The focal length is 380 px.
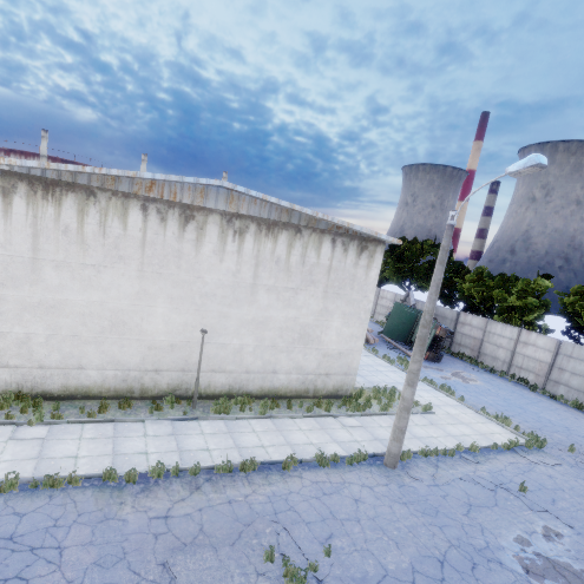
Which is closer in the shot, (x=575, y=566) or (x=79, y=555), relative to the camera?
(x=79, y=555)

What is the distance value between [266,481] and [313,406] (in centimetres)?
601

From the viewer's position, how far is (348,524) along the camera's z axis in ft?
33.0

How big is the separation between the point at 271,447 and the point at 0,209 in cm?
1211

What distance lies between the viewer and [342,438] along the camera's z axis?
585 inches

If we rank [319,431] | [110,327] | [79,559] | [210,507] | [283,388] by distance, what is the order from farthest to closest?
[283,388] → [319,431] → [110,327] → [210,507] → [79,559]

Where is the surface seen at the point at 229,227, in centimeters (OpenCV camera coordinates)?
(-252, -253, 1506)

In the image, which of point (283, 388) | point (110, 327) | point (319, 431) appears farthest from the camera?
point (283, 388)

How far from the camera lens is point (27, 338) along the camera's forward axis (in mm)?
12785

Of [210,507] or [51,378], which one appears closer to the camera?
[210,507]

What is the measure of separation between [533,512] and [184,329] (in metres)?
13.7

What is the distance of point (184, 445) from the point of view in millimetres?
12240

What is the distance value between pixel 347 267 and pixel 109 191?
33.7 ft

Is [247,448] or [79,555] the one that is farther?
[247,448]

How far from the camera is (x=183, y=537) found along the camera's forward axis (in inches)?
333

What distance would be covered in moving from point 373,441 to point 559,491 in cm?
670

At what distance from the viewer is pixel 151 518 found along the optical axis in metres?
8.84

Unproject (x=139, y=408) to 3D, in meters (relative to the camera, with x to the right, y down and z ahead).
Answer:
(-5.96, 4.58, 14.09)

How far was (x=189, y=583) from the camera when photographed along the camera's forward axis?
7277 millimetres

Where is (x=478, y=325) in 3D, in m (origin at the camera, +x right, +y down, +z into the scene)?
(15.49, 2.88, 32.59)

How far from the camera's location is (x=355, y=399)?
62.4 feet

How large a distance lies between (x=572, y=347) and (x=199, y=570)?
27.9 metres

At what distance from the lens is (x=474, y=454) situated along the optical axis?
610 inches
